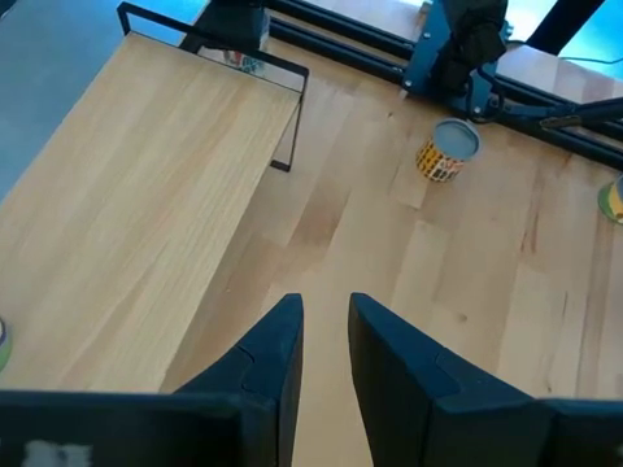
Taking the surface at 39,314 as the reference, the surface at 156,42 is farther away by 12.0 centimetres.
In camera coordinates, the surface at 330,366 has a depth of 47.6 centimetres.
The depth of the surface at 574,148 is 64.5 centimetres.
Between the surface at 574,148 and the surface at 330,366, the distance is 49.0 centimetres.
